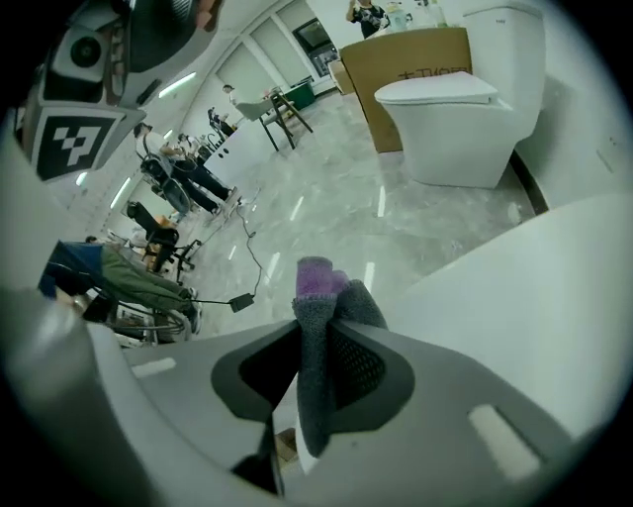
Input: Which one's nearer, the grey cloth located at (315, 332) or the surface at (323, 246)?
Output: the grey cloth located at (315, 332)
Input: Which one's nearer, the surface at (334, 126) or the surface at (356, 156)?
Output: the surface at (356, 156)
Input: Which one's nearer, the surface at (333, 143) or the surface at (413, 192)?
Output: the surface at (413, 192)
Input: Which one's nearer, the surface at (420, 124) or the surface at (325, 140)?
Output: the surface at (420, 124)
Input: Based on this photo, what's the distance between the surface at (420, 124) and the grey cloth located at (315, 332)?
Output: approx. 0.674 metres
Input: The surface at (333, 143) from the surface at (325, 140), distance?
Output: approx. 0.181 metres
